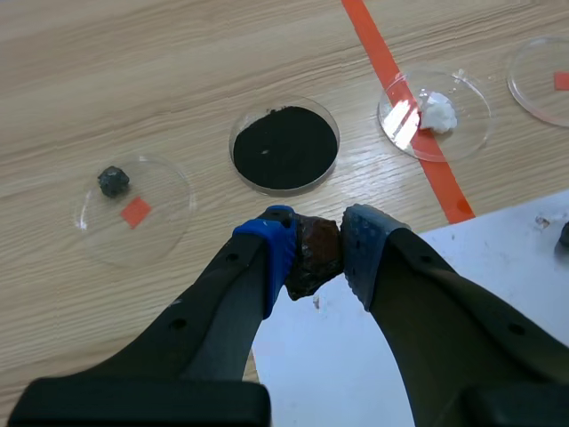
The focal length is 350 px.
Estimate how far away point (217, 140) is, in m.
0.298
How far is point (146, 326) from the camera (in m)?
0.247
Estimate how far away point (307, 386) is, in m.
0.227
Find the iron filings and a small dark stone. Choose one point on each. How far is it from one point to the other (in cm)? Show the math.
Iron filings: at (284, 147), depth ≈ 28.8 cm
Small dark stone: at (112, 181), depth ≈ 26.8 cm
Gap in the image plane ≈ 13.6 cm
Depth gap = 28.8 - 26.8 = 2.0 cm
Straight-line distance = sqrt(gap in the image plane^2 + depth gap^2) = sqrt(13.6^2 + 2.0^2) = 13.7 cm
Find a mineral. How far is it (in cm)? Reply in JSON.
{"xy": [311, 263], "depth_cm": 14.1}
